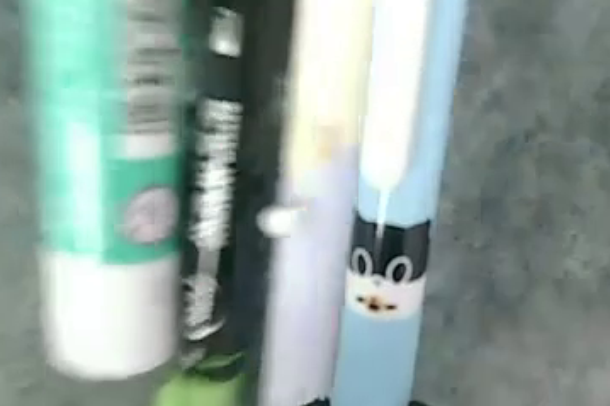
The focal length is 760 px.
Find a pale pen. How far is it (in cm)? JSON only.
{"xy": [316, 119], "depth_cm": 11.9}
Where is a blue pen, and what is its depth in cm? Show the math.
Location: (391, 203)
Endpoints: (347, 264), (424, 272)
Span in the image = √((424 - 347)² + (272 - 264)²) = 77 px
Actual span ≈ 1.2 cm
Depth = focal length · actual span / span in the image = 760 · 1.2 / 77 = 11.8 cm
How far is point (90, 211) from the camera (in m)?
0.120
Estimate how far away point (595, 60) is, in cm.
12.4
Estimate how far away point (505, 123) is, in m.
0.129
